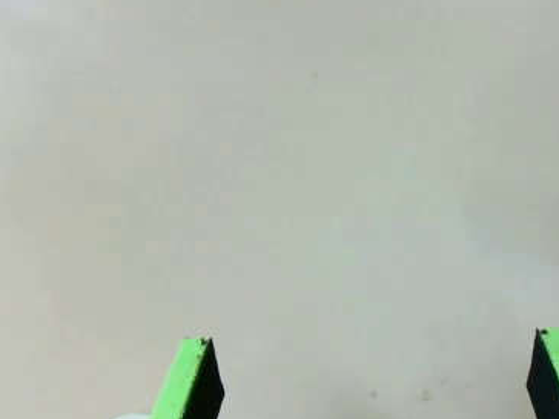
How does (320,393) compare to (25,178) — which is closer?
(320,393)

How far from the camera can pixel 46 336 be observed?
348mm

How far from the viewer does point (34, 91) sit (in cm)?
42.2

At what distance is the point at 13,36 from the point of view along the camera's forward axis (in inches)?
18.01

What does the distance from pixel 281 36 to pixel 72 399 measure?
0.887 feet

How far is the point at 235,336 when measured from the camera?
11.95 inches

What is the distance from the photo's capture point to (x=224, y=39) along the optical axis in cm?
36.8

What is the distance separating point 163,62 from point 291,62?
97 mm

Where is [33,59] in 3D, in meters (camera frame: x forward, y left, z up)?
(0.435, 0.213, 0.126)

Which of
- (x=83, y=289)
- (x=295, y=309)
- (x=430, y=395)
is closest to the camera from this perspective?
(x=430, y=395)

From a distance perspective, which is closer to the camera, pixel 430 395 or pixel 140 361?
pixel 430 395

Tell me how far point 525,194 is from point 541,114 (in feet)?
0.16

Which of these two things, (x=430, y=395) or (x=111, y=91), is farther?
(x=111, y=91)

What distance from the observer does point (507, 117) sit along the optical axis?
0.29 metres

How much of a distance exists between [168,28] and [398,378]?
28.6 cm

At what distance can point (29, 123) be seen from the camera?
1.350 ft

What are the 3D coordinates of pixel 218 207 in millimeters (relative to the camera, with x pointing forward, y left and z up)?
(331, 36, 1)

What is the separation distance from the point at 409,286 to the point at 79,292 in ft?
0.69

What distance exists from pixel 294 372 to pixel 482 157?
0.503 feet

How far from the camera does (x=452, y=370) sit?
260mm

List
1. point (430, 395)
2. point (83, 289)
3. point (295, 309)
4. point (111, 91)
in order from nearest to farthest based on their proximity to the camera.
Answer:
point (430, 395) < point (295, 309) < point (83, 289) < point (111, 91)

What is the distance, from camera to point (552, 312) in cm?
25.1

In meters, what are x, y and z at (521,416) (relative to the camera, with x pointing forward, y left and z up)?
(0.241, -0.115, -0.102)
